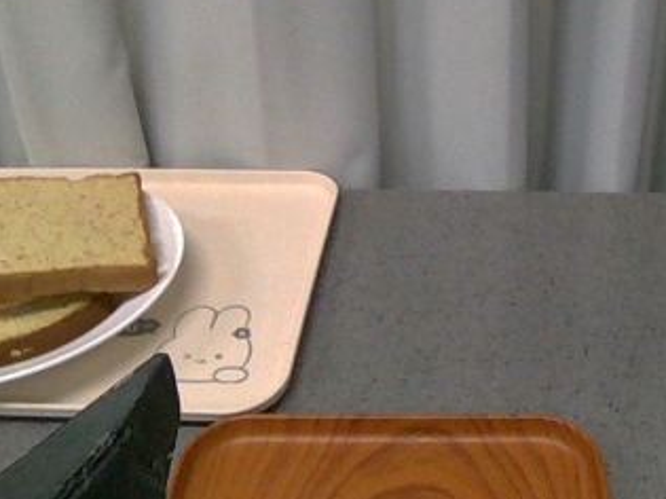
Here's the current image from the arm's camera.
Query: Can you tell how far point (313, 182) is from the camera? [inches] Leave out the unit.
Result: 27.3
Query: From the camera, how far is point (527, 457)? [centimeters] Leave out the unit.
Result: 44.6
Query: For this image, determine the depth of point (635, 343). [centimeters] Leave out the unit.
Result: 51.5
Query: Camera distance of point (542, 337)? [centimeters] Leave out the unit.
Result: 52.7
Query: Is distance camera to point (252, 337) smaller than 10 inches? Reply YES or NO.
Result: NO
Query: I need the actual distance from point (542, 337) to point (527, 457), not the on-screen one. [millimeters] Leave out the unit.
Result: 102
